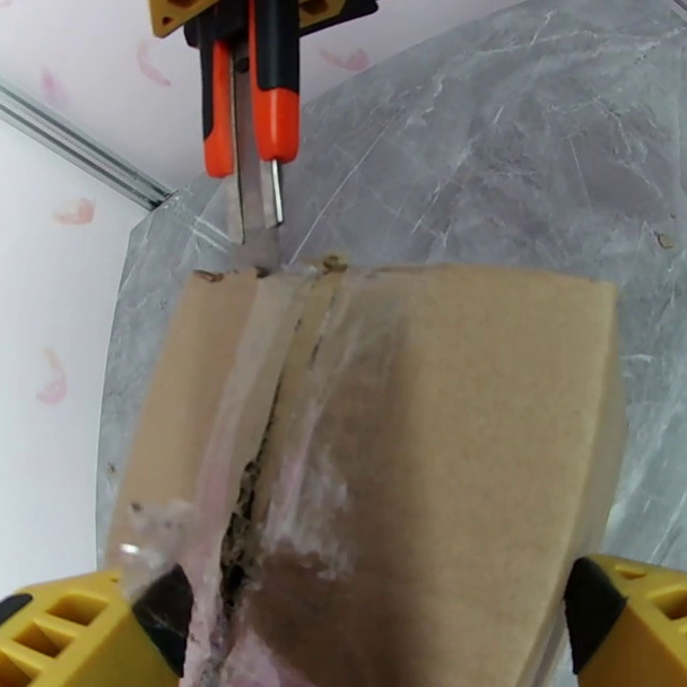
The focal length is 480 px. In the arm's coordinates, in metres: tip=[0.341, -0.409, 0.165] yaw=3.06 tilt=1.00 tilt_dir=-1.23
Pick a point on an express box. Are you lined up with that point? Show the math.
Express box: at (449, 429)
Spot straight below the gripper: (393, 587)
Error right in the image ≈ 0.018 m
Error up in the image ≈ 0.030 m
Image right, in the arm's axes = (cos(yaw), sin(yaw)) = (cos(3.06), sin(3.06)) = (-0.997, 0.082)
Image up, in the arm's axes = (-sin(yaw), cos(yaw)) = (-0.082, -0.997)
Move = error right × image right + error up × image up = 0.018 × (-0.997, 0.082) + 0.030 × (-0.082, -0.997) = (-0.020, -0.028) m
New position = tip + move = (0.341, -0.409) + (-0.020, -0.028) = (0.321, -0.437) m
Length of the move = √((-0.020)² + (-0.028)²) = 0.034 m
Lined up (within 0.02 m)? 0.034 ≥ 0.02, so no
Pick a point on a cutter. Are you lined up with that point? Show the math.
Cutter: at (262, 101)
Spot straight below the gripper: (393, 587)
Error right in the image ≈ -0.015 m
Error up in the image ≈ 0.114 m
Image right, in the arm's axes = (cos(yaw), sin(yaw)) = (cos(3.06), sin(3.06)) = (-0.997, 0.082)
Image up, in the arm's axes = (-sin(yaw), cos(yaw)) = (-0.082, -0.997)
Move = error right × image right + error up × image up = -0.015 × (-0.997, 0.082) + 0.114 × (-0.082, -0.997) = (0.006, -0.115) m
New position = tip + move = (0.341, -0.409) + (0.006, -0.115) = (0.347, -0.524) m
Length of the move = √(0.006² + (-0.115)²) = 0.115 m
Lined up (within 0.02 m)? 0.115 ≥ 0.02, so no
